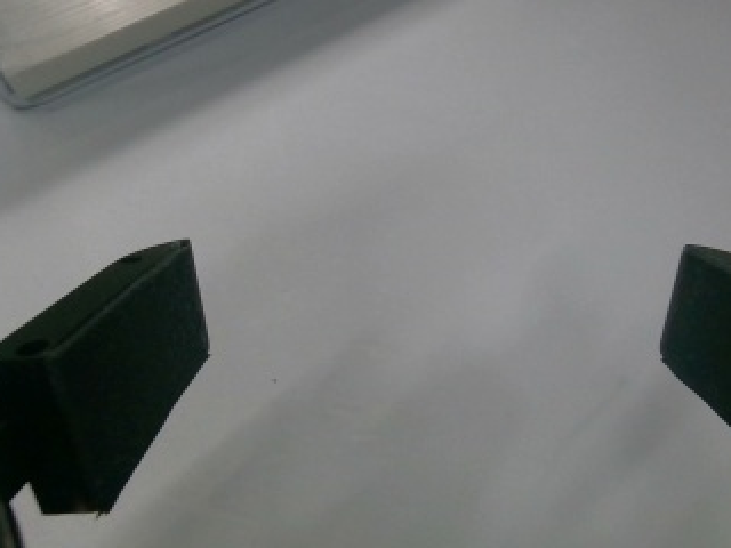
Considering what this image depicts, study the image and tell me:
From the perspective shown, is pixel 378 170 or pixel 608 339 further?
pixel 378 170

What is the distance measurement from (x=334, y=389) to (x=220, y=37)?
0.522 feet

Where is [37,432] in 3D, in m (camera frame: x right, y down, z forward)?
(-0.040, 0.019, 0.063)

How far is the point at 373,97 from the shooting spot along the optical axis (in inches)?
7.31

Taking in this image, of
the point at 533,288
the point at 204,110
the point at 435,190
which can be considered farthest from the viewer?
the point at 204,110

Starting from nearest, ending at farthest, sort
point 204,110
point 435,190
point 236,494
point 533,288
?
point 236,494
point 533,288
point 435,190
point 204,110

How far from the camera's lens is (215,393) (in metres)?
0.13

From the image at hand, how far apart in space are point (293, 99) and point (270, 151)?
28 millimetres

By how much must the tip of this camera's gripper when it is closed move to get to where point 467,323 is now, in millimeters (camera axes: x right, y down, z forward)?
(10, 12, 25)

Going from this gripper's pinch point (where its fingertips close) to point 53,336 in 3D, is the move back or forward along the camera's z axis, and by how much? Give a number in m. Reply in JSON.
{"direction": "back", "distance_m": 0.046}

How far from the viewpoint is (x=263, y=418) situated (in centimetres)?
12.5

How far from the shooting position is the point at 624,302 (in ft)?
0.44

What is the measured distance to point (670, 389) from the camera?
122mm

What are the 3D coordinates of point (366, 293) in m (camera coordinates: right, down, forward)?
(0.001, 0.006, 0.142)

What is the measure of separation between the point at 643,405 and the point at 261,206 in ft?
0.41

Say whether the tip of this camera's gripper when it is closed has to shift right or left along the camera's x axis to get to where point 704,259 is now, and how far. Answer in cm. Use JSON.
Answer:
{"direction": "right", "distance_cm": 3.9}

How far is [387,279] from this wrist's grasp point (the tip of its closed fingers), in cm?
3.5

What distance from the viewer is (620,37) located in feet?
0.65

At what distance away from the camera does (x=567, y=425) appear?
119mm

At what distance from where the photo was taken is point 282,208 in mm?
160

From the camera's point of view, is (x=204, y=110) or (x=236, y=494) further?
(x=204, y=110)

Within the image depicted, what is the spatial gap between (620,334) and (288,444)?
92 millimetres

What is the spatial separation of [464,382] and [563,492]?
34mm

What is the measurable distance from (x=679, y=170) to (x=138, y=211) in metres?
0.18

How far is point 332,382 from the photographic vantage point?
129 mm

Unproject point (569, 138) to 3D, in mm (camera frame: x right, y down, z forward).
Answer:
(72, -48, 170)
